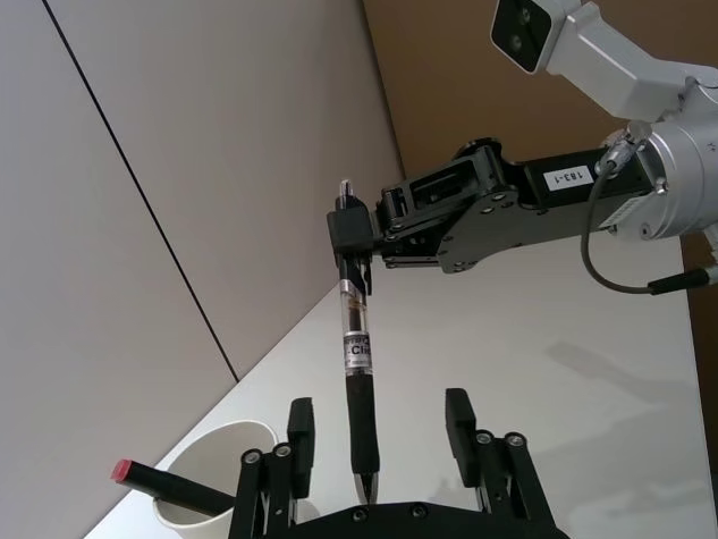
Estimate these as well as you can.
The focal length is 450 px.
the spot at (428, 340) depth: 0.567 m.
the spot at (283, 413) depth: 0.517 m.
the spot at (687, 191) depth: 0.191 m.
